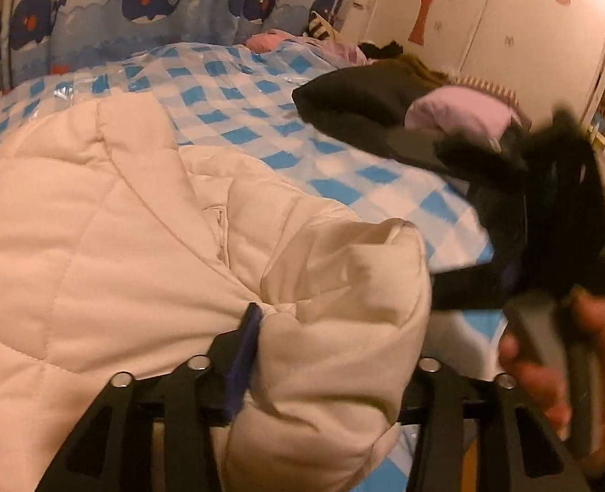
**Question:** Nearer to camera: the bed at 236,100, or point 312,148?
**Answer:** point 312,148

